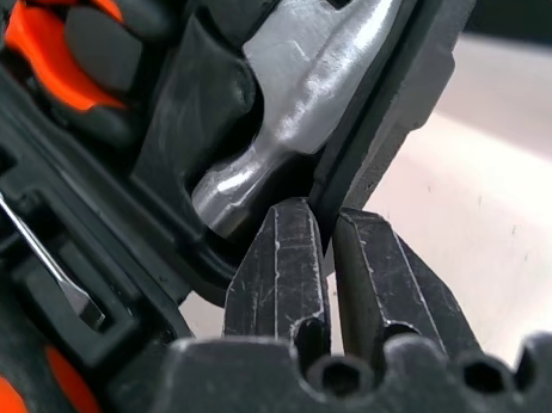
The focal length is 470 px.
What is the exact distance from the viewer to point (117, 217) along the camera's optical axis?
117mm

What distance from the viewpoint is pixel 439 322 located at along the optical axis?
5.7 cm

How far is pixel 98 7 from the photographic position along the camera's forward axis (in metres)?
0.108

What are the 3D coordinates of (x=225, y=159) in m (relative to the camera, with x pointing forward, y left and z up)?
(0.100, 0.011, 0.010)

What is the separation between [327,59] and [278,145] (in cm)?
1.8

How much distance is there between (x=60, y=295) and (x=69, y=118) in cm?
4.6

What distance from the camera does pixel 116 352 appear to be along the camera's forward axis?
104mm

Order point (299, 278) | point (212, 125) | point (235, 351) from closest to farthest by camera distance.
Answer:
point (235, 351), point (299, 278), point (212, 125)

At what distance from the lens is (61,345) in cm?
10.5

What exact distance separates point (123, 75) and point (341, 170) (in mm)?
58

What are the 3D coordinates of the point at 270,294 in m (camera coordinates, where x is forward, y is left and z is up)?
(0.062, 0.001, -0.011)

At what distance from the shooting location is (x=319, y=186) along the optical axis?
92 millimetres

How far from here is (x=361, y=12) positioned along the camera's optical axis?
7.8 cm

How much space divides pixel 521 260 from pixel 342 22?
0.151 meters

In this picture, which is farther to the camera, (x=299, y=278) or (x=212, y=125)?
(x=212, y=125)

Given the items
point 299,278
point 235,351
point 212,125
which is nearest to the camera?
point 235,351

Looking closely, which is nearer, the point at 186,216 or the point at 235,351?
the point at 235,351

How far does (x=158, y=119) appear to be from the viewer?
0.354ft

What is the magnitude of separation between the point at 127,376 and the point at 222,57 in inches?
2.78

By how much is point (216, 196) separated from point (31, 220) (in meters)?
0.058

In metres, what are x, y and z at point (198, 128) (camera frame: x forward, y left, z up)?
(0.100, 0.016, 0.017)

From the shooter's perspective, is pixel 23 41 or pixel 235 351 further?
pixel 23 41

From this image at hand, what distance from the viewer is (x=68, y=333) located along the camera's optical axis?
4.16 inches
